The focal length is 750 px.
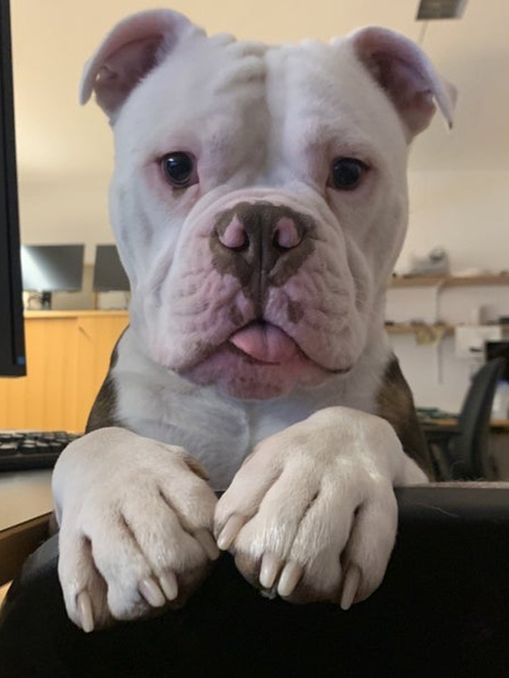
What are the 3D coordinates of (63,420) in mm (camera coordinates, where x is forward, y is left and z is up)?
(5621, 1443, -618)

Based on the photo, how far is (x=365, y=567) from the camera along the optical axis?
417mm

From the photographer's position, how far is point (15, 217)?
1.12m

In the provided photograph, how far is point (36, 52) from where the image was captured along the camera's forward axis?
421cm

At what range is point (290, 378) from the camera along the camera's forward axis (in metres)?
0.81

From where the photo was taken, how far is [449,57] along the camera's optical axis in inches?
171

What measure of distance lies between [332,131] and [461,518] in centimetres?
60

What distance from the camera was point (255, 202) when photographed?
78cm

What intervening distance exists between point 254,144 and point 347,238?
0.16 metres

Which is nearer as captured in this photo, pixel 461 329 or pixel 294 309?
pixel 294 309

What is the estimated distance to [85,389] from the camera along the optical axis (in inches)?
222

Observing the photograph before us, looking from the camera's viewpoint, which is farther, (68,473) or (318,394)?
(318,394)

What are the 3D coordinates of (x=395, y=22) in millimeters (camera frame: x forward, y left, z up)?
(3956, -733, 1651)

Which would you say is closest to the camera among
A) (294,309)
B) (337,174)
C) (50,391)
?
(294,309)

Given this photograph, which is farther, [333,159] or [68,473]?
[333,159]

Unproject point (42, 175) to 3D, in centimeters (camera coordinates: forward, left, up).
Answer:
(622, 177, 136)

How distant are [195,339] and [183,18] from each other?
1.65 ft

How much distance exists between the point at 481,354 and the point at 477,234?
103cm

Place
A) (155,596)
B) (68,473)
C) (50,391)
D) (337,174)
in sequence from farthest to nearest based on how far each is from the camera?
(50,391)
(337,174)
(68,473)
(155,596)

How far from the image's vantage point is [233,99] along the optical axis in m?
0.90

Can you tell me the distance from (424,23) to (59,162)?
10.2 ft

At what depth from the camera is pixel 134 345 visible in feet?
3.21

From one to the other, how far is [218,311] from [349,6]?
3.50m
